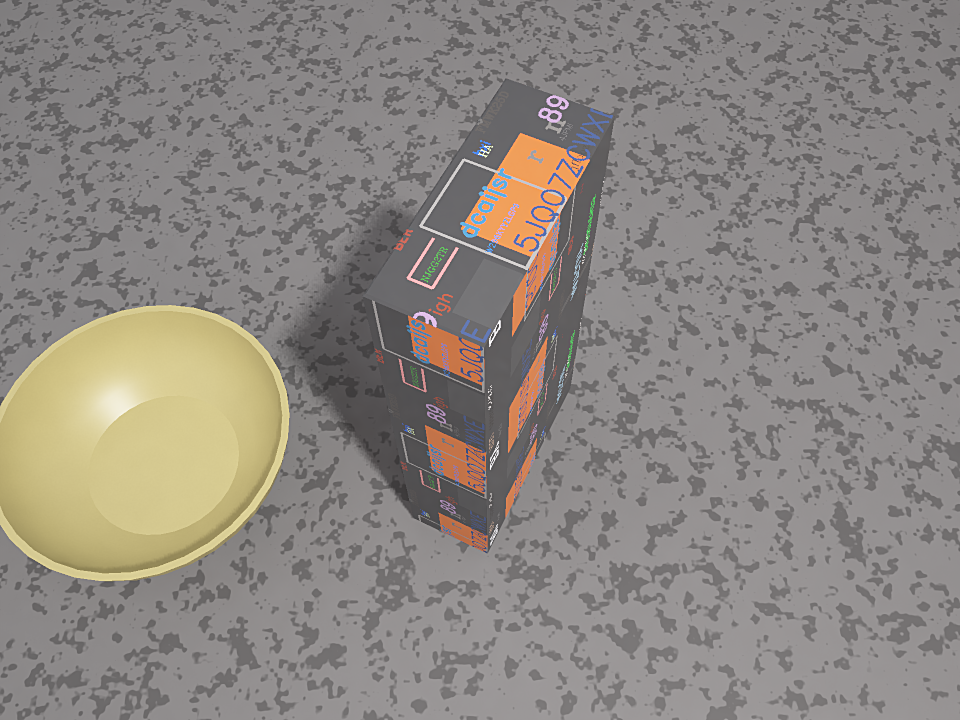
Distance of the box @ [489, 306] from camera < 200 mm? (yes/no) no
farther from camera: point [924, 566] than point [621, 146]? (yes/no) no
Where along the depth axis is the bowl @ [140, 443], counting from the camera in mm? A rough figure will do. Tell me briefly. I'd say 414 mm.
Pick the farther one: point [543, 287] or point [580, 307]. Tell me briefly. Point [580, 307], by depth.
